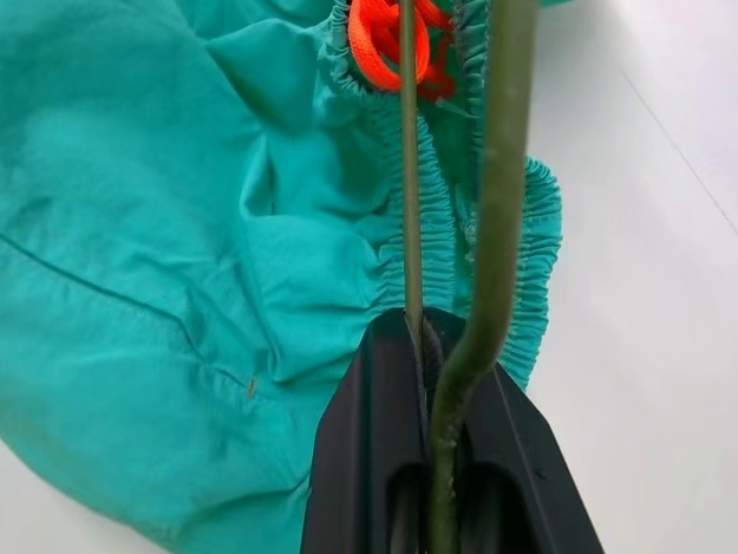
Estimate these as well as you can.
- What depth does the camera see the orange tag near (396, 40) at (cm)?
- 10.5 cm
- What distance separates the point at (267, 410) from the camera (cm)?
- 10.5 cm
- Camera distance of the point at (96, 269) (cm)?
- 11.3 cm
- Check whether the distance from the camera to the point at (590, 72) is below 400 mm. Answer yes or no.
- yes
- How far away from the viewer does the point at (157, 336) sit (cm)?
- 10.8 cm
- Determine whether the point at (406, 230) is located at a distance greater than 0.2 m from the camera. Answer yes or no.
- no
